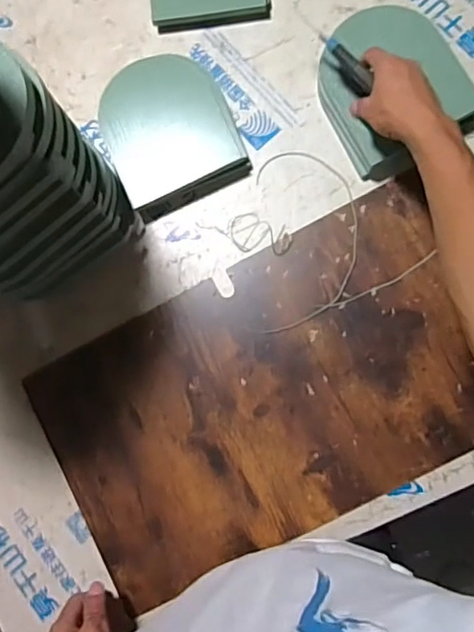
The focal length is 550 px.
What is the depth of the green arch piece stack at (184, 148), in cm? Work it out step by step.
Opposite edges: (135, 61), (200, 198)
Physical size ≈ 19.3 cm
Size in the image = √((200 - 135)² + (198 - 61)²) = 152 px
Depth = focal length × physical size / size in the image = 550 × 19.3 / 152 = 69.8 cm
